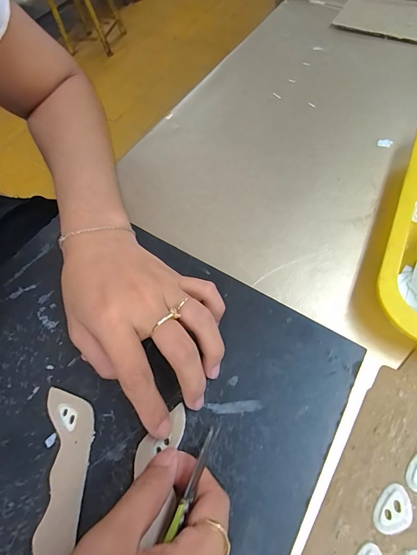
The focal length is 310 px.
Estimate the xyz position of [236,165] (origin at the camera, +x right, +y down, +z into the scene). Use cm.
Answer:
(3.4, -13.3, 34.4)

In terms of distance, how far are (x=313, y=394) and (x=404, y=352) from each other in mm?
85

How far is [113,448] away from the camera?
0.742 ft

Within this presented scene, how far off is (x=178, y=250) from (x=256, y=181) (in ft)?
0.41

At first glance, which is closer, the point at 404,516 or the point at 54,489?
the point at 404,516

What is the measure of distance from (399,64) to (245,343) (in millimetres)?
457

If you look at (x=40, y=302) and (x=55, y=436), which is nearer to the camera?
(x=55, y=436)

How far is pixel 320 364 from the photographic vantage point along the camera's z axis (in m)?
0.23

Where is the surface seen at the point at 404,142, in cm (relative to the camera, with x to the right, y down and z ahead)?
(22.6, -15.7, 32.1)

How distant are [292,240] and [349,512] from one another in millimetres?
198

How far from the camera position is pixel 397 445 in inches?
8.27

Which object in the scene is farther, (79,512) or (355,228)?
(355,228)

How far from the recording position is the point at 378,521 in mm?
197

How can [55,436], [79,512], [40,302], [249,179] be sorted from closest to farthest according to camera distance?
[79,512]
[55,436]
[40,302]
[249,179]

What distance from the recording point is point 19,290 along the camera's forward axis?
28.7cm

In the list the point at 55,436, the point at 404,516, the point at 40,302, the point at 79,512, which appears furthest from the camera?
the point at 40,302

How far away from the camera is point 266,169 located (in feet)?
1.09

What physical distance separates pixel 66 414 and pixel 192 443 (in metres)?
0.09

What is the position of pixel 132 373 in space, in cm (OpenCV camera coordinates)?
(-4.3, 5.3, 19.6)

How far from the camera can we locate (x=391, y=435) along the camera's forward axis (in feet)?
0.70

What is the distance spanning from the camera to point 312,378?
8.76 inches

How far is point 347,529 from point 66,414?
191mm

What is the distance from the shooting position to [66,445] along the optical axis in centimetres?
23.0
